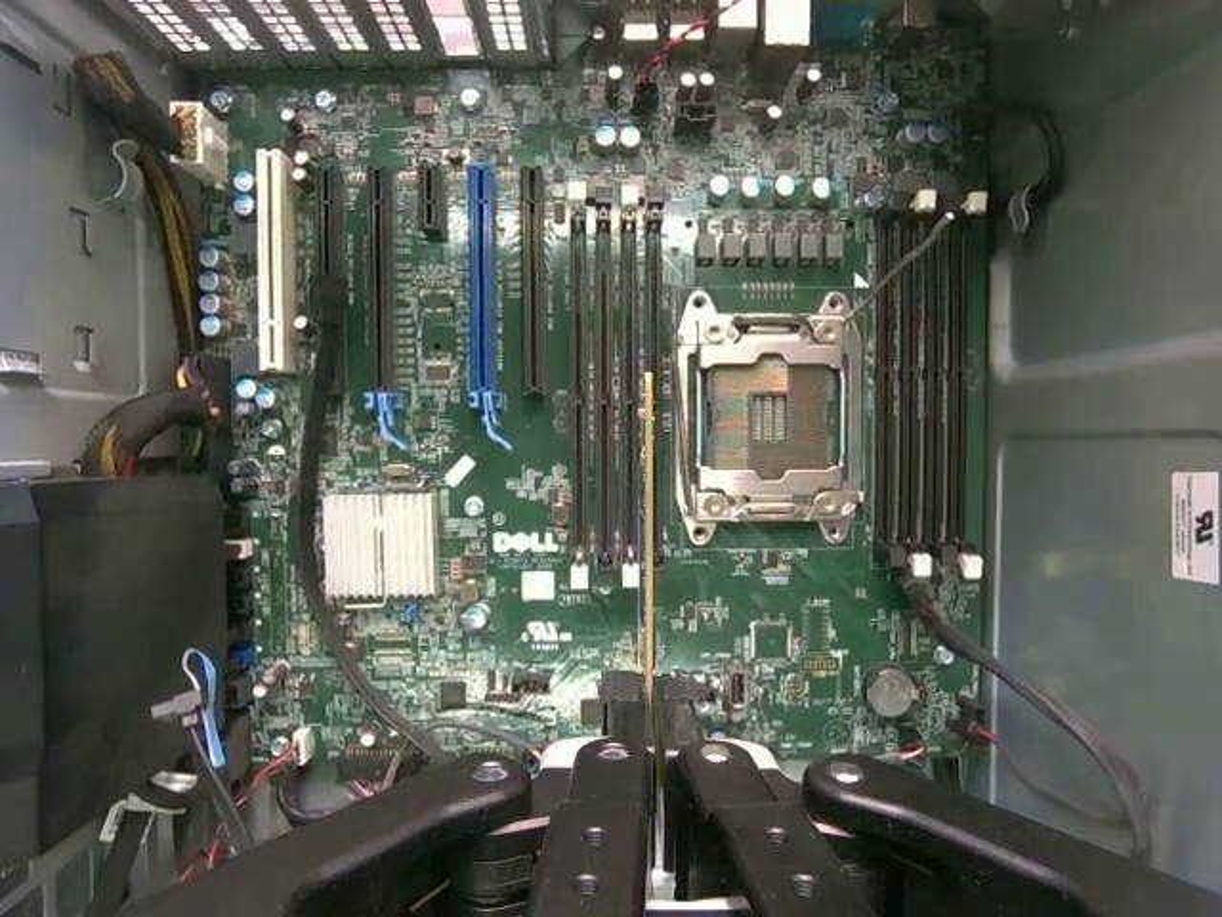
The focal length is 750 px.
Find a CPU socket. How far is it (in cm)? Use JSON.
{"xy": [766, 383], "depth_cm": 30.8}
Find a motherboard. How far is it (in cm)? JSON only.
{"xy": [697, 300], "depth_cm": 30.8}
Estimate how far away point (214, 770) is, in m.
0.219
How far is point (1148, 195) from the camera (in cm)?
22.6
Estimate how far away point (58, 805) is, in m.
0.202
